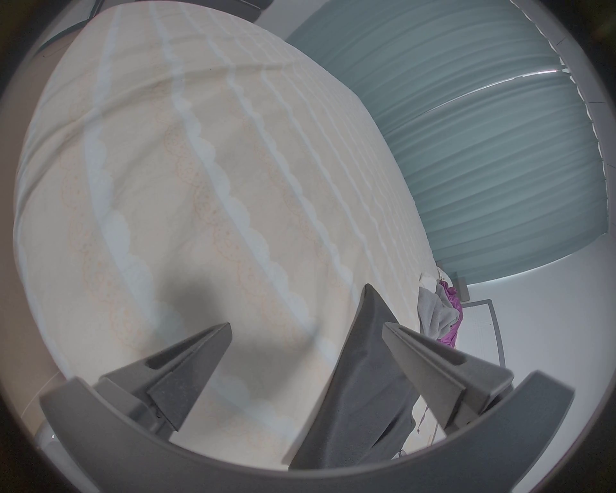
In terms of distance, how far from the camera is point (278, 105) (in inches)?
7.29

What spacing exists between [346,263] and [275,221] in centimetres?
10.2

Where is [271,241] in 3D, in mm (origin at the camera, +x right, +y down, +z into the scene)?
(-29, -4, 131)

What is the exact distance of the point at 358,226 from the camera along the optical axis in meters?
0.246

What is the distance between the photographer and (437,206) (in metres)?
1.238

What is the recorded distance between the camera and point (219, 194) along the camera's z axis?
10.9 cm

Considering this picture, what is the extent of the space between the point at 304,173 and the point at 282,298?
14.1 centimetres

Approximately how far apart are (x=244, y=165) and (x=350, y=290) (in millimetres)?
170

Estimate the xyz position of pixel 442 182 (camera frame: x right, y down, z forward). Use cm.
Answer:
(115.8, -54.8, 112.6)

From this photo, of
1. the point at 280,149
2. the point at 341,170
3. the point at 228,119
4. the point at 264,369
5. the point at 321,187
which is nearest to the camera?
the point at 264,369

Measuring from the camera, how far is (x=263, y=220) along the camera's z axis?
0.430 ft

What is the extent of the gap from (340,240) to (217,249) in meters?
0.142

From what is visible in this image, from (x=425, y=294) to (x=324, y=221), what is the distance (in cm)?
43.4

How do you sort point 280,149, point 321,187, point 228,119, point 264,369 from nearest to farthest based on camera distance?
point 264,369 → point 228,119 → point 280,149 → point 321,187

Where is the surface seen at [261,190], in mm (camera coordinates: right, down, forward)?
(-40, -49, 137)

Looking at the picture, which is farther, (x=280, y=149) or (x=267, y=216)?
(x=280, y=149)

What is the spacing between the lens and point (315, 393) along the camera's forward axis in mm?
115

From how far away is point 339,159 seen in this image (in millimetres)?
271

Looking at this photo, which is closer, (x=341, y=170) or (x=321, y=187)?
(x=321, y=187)

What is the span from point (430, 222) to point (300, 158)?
163.5 cm

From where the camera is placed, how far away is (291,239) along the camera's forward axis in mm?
147

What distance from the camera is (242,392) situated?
81 mm

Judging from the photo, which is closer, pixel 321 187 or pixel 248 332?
pixel 248 332
